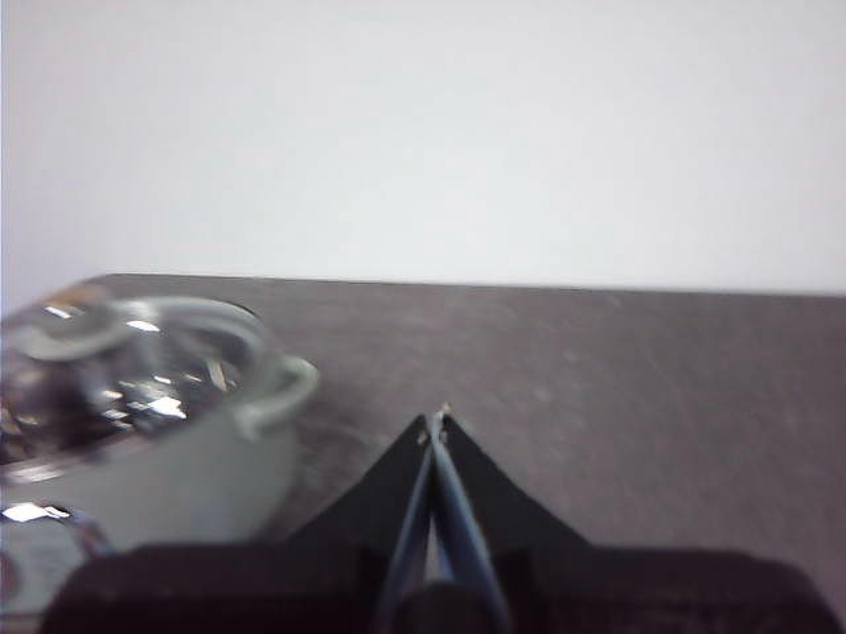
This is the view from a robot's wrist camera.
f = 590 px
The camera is 32.8 centimeters above the table.
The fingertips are 24.7 centimeters off the table.
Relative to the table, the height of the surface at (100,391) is 8.9 centimeters.
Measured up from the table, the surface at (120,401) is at 7.6 centimeters.
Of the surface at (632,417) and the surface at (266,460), the surface at (632,417) is lower.
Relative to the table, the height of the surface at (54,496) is 12.3 centimeters.
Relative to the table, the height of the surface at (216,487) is 8.4 centimeters.
